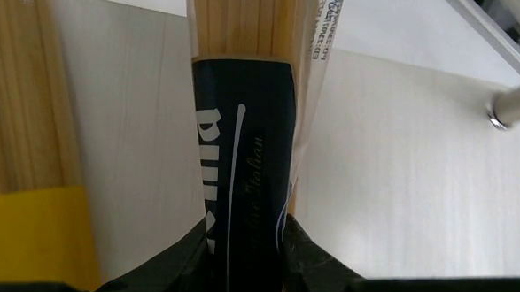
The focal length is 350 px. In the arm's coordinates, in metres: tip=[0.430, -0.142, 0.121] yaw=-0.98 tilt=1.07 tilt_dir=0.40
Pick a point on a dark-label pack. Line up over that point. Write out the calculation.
Dark-label pack: pixel (244, 124)
Where the gripper would land: (228, 222)
Error right in the image ≈ -0.018 m, after correcting for the viewing angle (in raw pixels, the point is right of the landing spot)
Error up in the image ≈ 0.024 m
Image right, in the arm's axes = (cos(yaw), sin(yaw)) = (cos(-0.98), sin(-0.98)) = (0.557, -0.830)
Image up, in the arm's axes = (-sin(yaw), cos(yaw)) = (0.830, 0.557)
Move = error right · image right + error up · image up = -0.018 · (0.557, -0.830) + 0.024 · (0.830, 0.557) = (0.010, 0.028) m
New position = tip + move = (0.430, -0.142) + (0.010, 0.028) = (0.440, -0.114) m
Length of the move = √(0.010² + 0.028²) = 0.030 m
Lined up already (within 0.02 m)? 0.030 ≥ 0.02, so no
